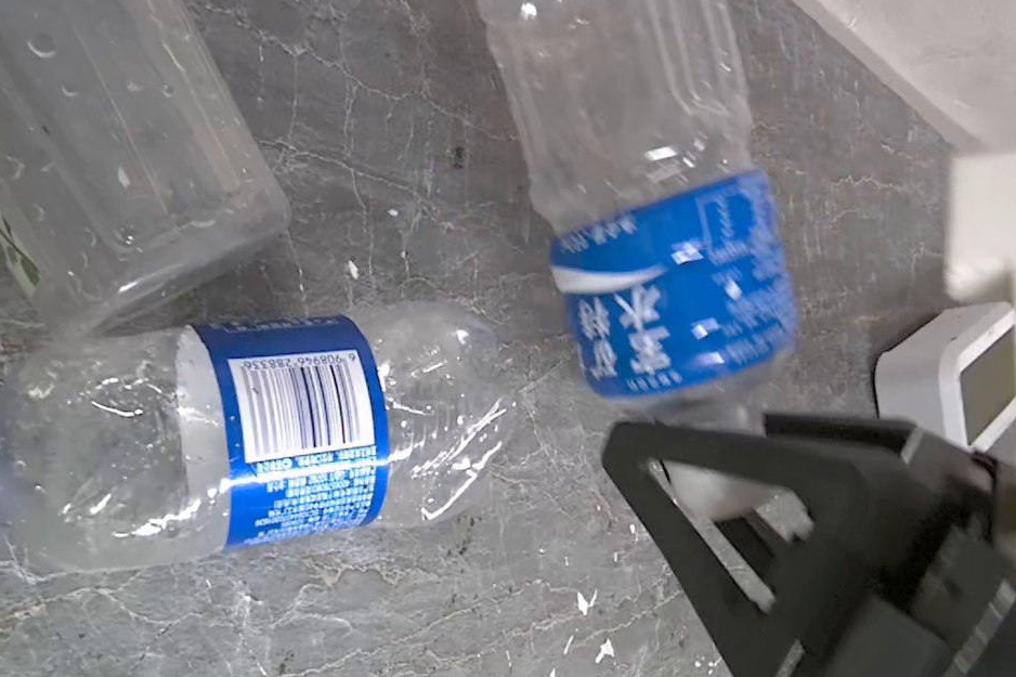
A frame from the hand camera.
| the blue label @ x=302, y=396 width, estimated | 40 millimetres |
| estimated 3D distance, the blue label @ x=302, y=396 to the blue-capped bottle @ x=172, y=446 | 32 millimetres |
